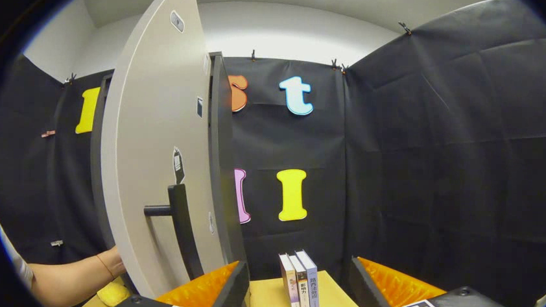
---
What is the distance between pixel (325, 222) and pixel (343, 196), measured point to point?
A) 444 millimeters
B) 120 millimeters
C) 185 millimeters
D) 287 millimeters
C
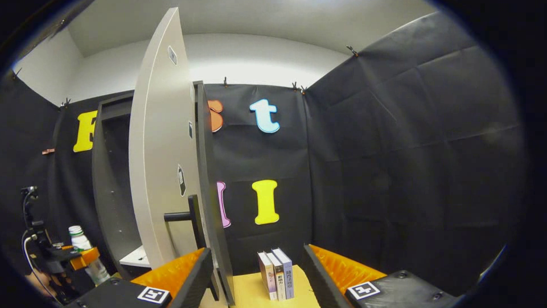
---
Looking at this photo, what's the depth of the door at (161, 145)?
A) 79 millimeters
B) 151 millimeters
B
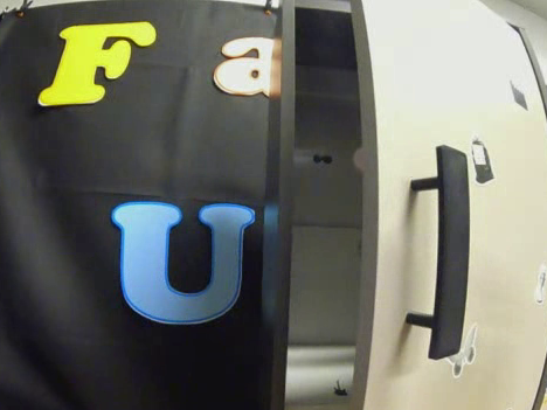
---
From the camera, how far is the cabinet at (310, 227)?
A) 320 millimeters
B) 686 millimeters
B
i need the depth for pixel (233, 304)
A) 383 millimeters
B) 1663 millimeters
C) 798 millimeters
C
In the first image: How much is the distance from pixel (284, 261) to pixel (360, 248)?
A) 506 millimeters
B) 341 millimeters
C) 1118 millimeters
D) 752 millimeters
A
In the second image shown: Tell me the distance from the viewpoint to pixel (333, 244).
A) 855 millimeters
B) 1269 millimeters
A
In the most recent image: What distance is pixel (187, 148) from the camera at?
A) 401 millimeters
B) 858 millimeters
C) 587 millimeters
B
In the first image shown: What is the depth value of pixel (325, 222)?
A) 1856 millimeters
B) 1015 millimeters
B
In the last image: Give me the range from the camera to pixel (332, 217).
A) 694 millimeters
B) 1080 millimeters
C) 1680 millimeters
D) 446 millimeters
A
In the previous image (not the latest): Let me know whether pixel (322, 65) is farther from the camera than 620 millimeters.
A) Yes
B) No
A
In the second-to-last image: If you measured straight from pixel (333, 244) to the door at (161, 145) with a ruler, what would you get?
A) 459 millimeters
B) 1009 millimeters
B
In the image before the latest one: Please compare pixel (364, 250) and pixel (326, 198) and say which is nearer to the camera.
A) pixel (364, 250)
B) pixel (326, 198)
A
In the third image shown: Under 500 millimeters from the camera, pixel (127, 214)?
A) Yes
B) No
B
